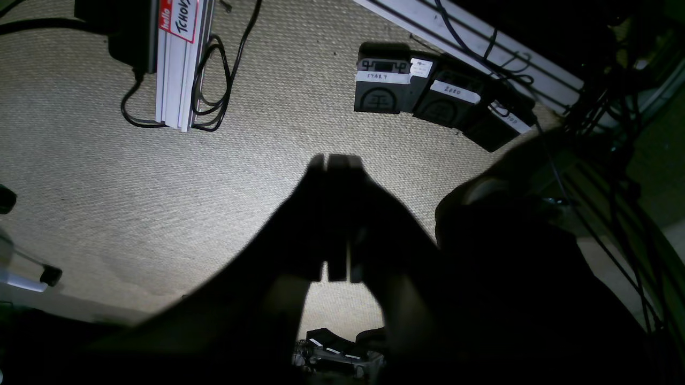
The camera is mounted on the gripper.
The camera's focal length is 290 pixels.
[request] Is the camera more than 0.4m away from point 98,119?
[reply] yep
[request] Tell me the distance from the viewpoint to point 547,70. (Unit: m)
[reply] 0.492m
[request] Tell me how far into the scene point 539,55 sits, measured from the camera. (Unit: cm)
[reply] 47.5cm
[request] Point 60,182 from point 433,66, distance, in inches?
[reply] 38.7in
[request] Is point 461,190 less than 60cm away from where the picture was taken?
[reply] nope
